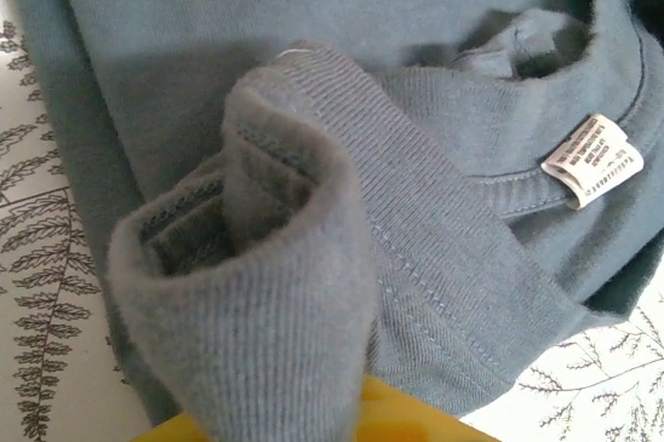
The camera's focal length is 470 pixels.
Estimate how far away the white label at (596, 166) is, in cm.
11.2
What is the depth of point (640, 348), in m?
0.20
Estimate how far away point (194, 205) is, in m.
0.07
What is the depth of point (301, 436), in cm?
5.4
